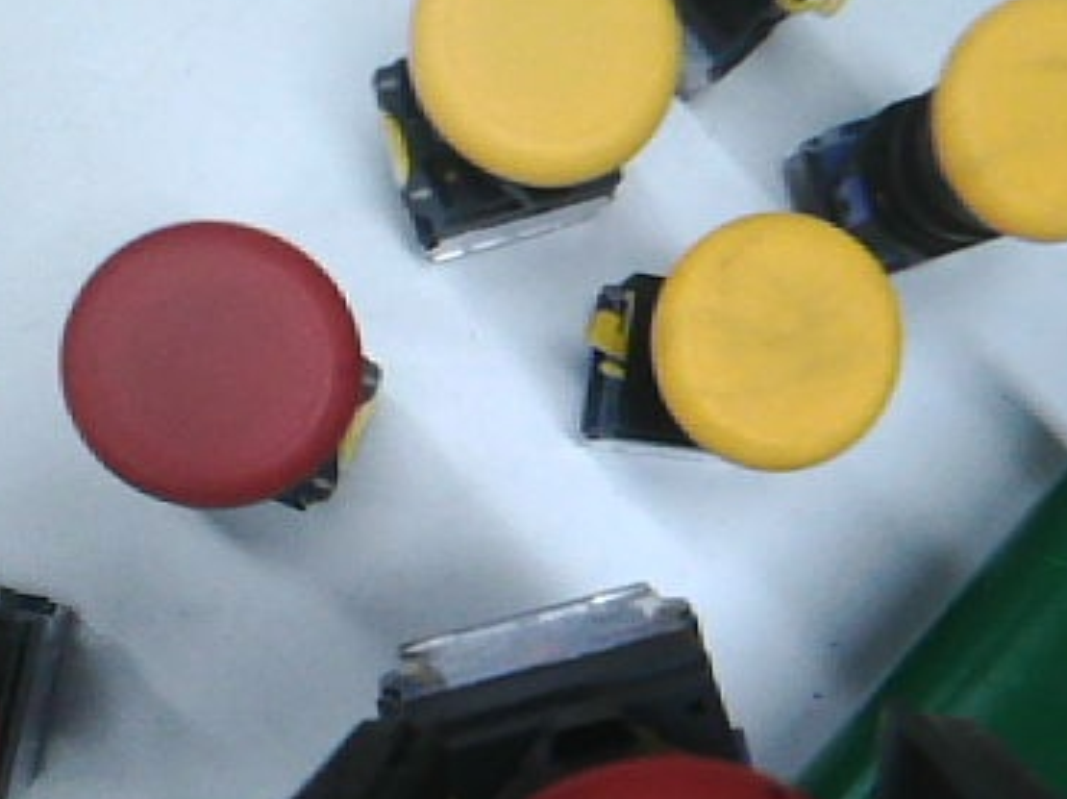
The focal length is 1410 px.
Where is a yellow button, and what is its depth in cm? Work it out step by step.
Position in the image: (546, 41)
Endpoints: (410, 46), (679, 46)
Span in pixels = 679 − 410 = 269 px
Real span ≈ 3.8 cm
Distance from the camera = focal length × real span ÷ span in pixels = 1410 × 3.8 ÷ 269 = 19.9 cm
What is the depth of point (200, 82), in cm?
26.1
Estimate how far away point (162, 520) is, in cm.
25.9
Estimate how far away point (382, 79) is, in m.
0.230
